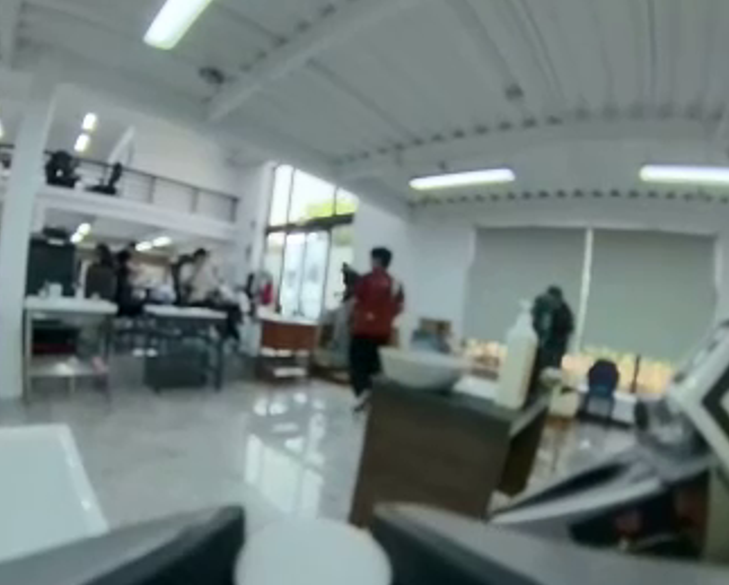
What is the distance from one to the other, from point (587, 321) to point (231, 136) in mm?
5011

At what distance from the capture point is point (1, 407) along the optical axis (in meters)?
1.451

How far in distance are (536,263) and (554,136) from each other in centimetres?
246.1

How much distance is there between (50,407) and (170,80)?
9.656 feet

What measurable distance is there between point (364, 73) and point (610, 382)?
4.313m

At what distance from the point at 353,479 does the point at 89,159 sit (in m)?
8.916

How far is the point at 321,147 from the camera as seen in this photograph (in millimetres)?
4058

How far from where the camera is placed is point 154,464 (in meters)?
1.426

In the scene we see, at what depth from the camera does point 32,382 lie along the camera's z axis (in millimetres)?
2024

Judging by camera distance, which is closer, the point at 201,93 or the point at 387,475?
the point at 387,475

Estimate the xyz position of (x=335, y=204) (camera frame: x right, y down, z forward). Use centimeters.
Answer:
(-50.7, -160.7, 618.2)

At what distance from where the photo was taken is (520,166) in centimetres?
403.0

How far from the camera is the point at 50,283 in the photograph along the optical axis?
2143 mm

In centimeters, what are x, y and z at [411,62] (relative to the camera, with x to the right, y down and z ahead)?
(40.2, -174.8, 243.0)

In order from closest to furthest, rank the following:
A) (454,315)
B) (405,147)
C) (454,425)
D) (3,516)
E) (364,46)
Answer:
(3,516)
(454,425)
(364,46)
(405,147)
(454,315)

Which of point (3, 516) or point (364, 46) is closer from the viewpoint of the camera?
point (3, 516)

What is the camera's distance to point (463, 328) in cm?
542.4

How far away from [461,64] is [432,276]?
359.8 centimetres

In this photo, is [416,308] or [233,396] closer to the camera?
[233,396]

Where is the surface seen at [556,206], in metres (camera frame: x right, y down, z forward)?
(2.735, -1.254, 4.709)

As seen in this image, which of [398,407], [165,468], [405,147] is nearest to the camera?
[398,407]

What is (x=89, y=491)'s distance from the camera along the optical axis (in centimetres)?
43.0

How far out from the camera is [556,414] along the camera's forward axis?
2.307 m
